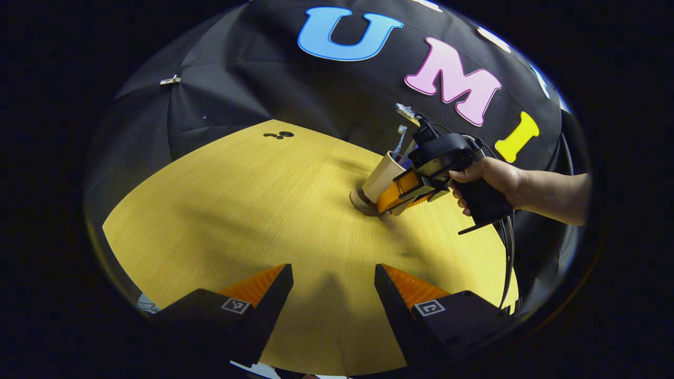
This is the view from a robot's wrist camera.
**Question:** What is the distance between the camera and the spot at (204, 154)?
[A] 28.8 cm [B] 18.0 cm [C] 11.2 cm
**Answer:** A

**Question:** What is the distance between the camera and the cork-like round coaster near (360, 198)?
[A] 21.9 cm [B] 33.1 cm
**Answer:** B

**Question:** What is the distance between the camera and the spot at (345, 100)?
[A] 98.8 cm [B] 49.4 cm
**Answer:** B

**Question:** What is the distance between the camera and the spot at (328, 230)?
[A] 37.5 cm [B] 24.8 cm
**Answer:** B

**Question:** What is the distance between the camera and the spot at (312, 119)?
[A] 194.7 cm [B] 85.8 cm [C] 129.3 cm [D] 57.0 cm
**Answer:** D

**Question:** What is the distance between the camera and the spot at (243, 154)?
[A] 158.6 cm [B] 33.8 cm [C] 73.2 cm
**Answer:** B

